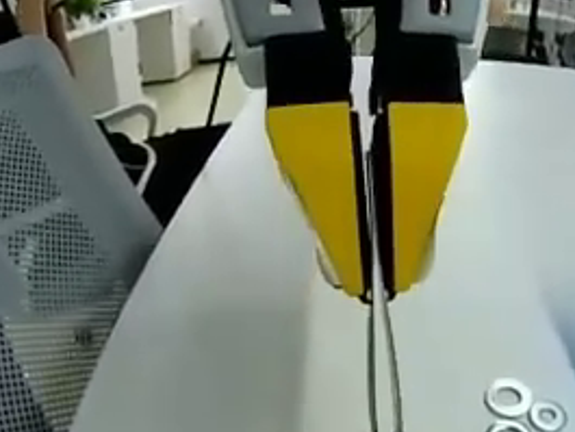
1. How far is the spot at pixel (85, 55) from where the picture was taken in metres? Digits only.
3.079
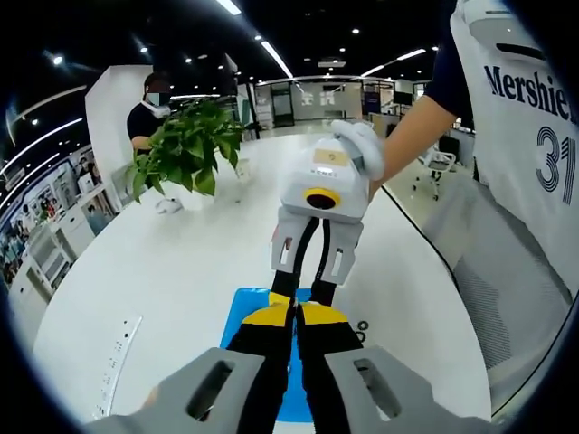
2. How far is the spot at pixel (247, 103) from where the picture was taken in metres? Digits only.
1.456
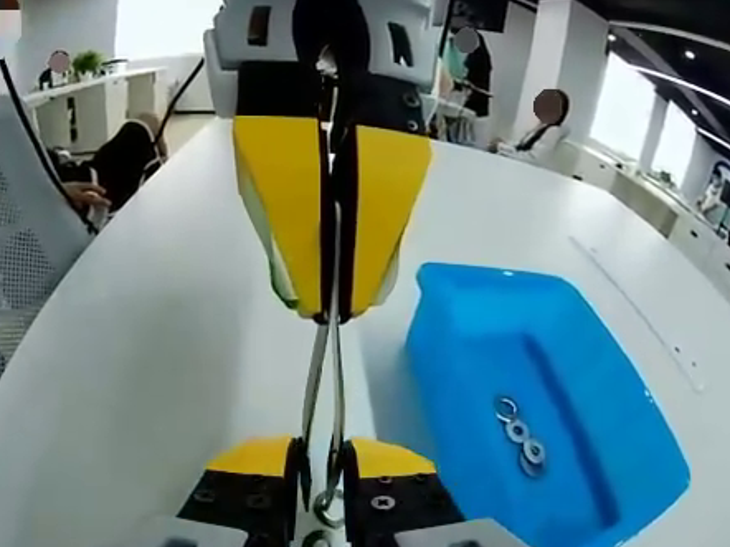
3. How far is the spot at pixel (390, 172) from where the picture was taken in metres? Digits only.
0.083
